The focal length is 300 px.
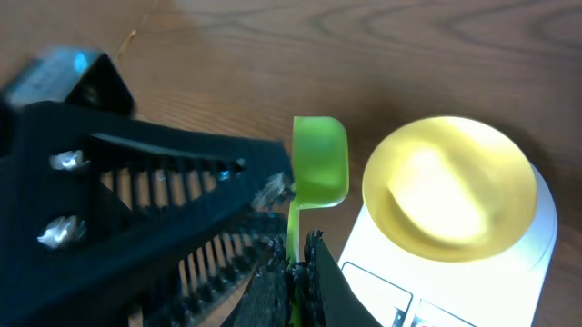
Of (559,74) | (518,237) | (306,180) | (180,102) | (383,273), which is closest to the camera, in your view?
(306,180)

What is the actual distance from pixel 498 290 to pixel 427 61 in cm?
26.1

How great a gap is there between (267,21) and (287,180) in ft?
1.597

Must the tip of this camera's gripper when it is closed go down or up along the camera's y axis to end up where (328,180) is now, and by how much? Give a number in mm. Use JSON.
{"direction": "up", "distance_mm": 27}

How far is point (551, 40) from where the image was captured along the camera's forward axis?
30.9cm

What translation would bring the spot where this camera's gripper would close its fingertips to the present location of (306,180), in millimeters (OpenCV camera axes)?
(8, -27, 28)

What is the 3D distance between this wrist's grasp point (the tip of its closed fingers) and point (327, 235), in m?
0.244

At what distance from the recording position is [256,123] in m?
0.441

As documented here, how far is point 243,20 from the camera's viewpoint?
556mm

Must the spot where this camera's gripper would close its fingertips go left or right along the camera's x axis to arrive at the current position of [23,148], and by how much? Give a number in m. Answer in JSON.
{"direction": "left", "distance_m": 0.069}

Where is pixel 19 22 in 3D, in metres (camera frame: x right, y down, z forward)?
(-0.529, -0.275, 0.577)

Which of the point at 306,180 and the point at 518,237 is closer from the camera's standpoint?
the point at 306,180

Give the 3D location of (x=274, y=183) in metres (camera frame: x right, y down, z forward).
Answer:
(-0.005, 0.008, 0.108)

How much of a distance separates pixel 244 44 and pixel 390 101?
0.296 m

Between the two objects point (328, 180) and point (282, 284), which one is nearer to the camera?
point (282, 284)

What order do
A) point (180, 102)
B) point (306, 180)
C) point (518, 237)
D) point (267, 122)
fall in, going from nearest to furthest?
point (306, 180), point (518, 237), point (267, 122), point (180, 102)

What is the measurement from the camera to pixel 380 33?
0.408 metres

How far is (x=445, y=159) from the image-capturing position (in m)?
0.256

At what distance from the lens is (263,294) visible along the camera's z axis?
67mm

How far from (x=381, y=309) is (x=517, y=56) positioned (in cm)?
30.2

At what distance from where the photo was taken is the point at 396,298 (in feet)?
0.852

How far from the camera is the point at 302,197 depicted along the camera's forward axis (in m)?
0.121

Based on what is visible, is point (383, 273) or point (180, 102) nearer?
point (383, 273)

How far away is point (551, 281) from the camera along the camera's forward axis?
238mm

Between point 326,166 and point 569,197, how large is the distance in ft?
0.863

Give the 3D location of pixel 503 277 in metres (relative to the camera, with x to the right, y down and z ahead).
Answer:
(0.168, 0.090, 0.228)

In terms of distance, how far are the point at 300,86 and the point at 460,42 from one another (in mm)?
209
